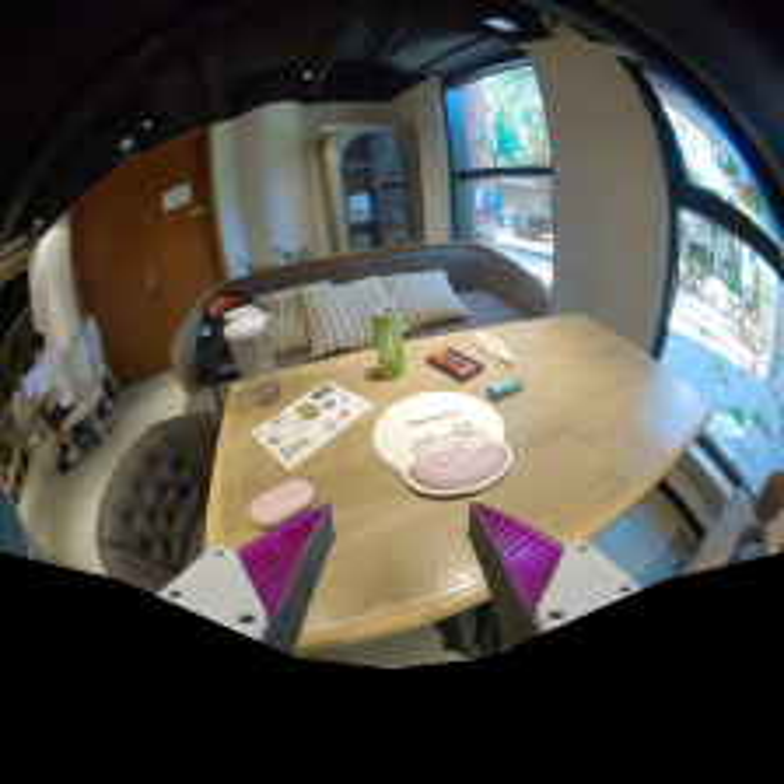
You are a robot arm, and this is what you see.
- Depth to the pale pink computer mouse near 274,509, please. Give it in metres. Leave out the unit.
= 0.394
- Can the hand, opened 0.5 metres, get around the round white mousepad near 439,442?
= Yes
